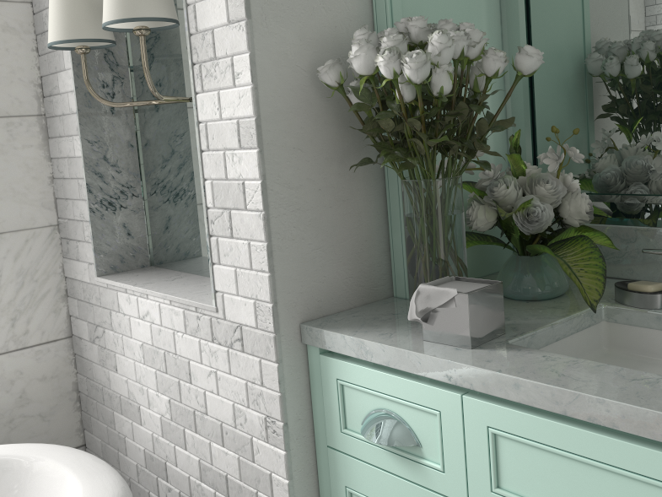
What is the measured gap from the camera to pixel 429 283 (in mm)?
1474

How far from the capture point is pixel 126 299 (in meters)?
2.20

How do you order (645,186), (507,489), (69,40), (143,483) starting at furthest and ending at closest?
(143,483) > (69,40) > (645,186) > (507,489)

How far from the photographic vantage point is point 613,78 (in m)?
1.77

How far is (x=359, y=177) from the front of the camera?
176 cm

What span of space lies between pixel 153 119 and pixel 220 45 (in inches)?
29.1

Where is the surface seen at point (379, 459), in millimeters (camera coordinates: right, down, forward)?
(100, 429, 1549)

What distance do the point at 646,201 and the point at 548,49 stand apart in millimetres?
464

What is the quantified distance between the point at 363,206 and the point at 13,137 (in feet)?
4.25

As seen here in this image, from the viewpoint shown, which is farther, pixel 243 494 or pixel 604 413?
pixel 243 494

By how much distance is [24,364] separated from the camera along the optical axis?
2.50 meters

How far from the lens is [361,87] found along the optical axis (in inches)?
57.9

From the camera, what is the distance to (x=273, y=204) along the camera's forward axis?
1.61 m

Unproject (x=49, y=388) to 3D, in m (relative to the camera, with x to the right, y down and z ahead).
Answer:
(-0.94, 0.47, 2.56)

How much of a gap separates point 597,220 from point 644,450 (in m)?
0.88

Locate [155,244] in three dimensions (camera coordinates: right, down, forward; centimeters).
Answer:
(-56, -1, 241)

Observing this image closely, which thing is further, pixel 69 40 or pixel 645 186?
pixel 69 40

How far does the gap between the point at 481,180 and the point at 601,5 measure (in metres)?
0.52

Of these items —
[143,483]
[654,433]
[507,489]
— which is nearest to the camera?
[654,433]

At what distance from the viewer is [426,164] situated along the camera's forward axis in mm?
1526

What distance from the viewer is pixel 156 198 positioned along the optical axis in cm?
235

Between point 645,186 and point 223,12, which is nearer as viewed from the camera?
point 223,12

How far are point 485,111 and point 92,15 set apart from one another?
3.58ft
